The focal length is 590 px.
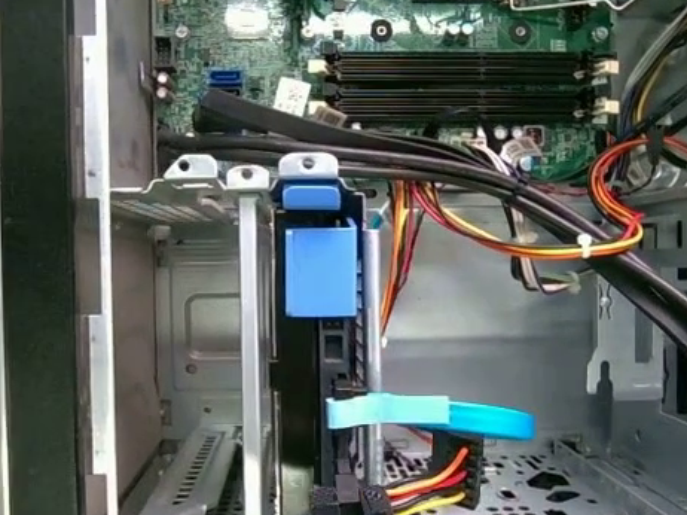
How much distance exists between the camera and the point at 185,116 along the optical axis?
1.014 ft

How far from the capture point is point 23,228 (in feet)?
0.495

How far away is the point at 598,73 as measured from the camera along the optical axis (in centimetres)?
31.3

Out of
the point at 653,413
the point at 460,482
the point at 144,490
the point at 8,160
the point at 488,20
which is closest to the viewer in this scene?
the point at 8,160

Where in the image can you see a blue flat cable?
[433,417]

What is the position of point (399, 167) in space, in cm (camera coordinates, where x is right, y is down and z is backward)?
(2.3, -3.8, -25.2)

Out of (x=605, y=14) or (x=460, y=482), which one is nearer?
(x=460, y=482)

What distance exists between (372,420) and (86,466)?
80 millimetres

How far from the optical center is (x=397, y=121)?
0.313 m

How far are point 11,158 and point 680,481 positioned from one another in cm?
30.1

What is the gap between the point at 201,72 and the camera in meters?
0.310

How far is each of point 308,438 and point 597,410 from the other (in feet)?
0.759

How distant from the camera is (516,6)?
32.2 centimetres

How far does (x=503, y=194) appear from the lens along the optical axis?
260mm

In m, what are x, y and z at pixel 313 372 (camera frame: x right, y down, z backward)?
(-0.009, 0.035, -0.178)

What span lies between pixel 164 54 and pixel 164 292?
0.126 m

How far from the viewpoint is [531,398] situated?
0.341 meters

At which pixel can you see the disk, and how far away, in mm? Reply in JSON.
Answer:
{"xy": [302, 429], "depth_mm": 177}

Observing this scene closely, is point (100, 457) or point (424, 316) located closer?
point (100, 457)
